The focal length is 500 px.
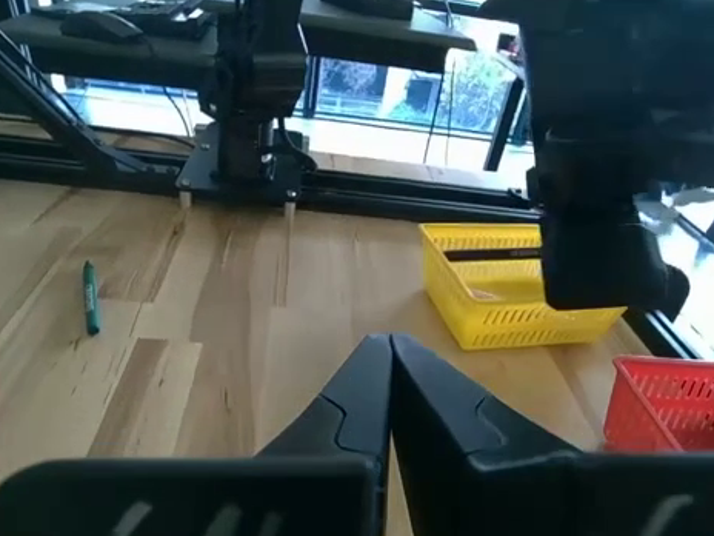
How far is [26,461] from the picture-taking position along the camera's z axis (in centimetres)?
25.3

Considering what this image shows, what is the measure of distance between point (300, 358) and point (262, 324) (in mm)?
44

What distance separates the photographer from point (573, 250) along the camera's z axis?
20.8 cm

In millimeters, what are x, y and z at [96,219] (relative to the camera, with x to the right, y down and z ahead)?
(-243, -45, 457)

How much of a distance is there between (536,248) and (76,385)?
0.388 meters

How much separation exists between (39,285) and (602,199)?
0.379m

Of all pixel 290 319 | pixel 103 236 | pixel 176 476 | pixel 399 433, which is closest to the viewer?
pixel 176 476

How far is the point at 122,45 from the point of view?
76.9cm

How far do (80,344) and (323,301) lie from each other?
0.179m

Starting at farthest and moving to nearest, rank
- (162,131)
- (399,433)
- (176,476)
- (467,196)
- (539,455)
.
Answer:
1. (162,131)
2. (467,196)
3. (399,433)
4. (539,455)
5. (176,476)

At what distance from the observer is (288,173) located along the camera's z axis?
0.544 m

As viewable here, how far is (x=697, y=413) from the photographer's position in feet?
1.102

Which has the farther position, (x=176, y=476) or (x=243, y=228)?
(x=243, y=228)

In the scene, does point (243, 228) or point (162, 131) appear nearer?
point (243, 228)

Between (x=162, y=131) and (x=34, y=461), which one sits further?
(x=162, y=131)

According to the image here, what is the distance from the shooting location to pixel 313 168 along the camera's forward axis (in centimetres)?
55.9

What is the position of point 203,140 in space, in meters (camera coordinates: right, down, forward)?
(-0.182, -0.151, 0.587)

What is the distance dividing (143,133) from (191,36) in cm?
31.8

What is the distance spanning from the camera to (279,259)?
1.483 feet

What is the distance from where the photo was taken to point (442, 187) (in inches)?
23.78

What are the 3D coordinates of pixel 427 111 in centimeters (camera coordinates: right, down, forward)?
(48.3, -108.4, 346.4)

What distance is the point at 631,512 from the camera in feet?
0.117

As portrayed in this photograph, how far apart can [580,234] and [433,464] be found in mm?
165
